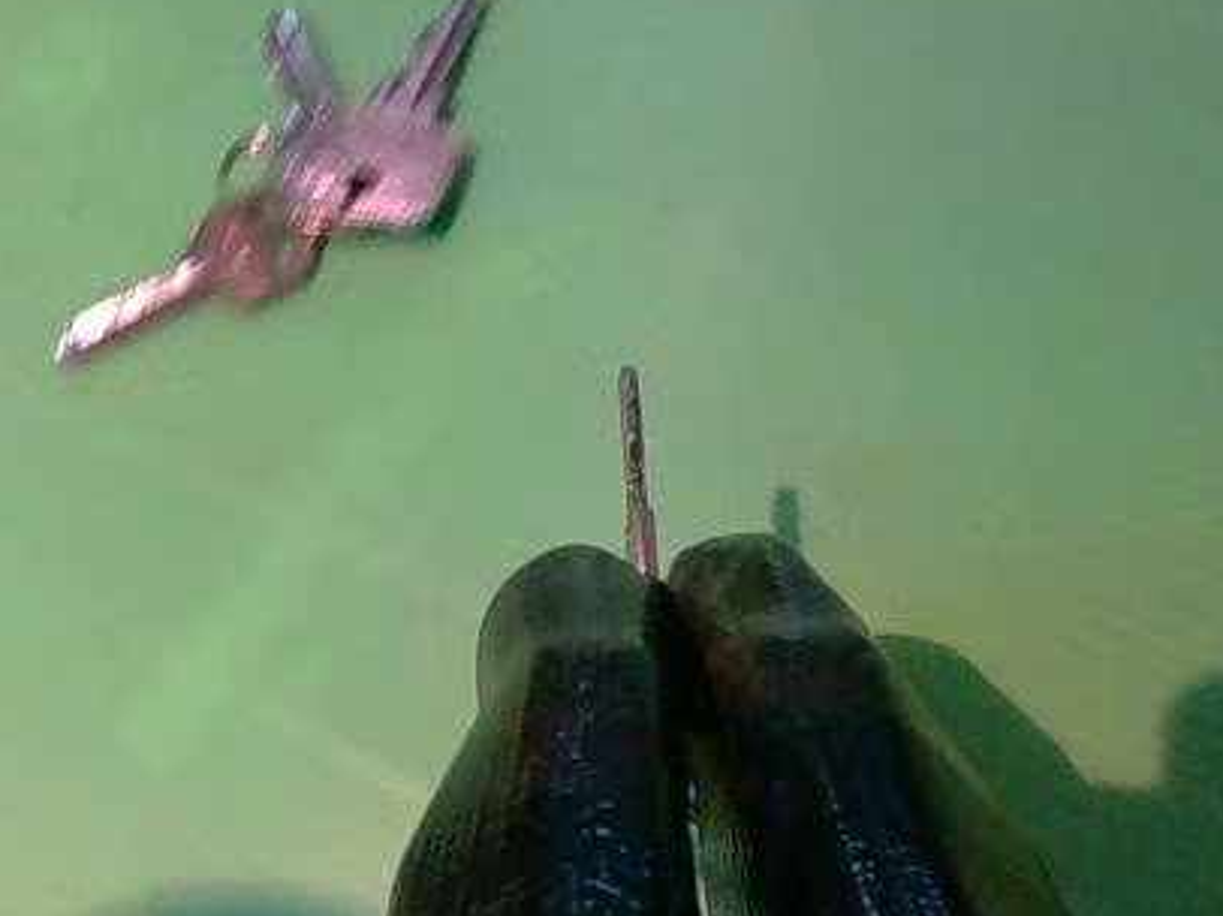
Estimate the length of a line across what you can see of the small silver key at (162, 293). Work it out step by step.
Physical size ≈ 3.6 cm
Endpoints: (59, 345), (291, 229)
Size in pixels = √((291 - 59)² + (345 - 229)²) = 259 px
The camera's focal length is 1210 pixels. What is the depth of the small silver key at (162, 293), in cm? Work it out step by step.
Distance = focal length × physical size / size in pixels = 1210 × 3.6 / 259 = 16.8 cm
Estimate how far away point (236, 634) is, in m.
0.14
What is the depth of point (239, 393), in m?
0.15
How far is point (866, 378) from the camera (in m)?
0.14
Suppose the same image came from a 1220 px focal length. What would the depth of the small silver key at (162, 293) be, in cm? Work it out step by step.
Distance = focal length × physical size / size in pixels = 1220 × 3.6 / 259 = 17.0 cm
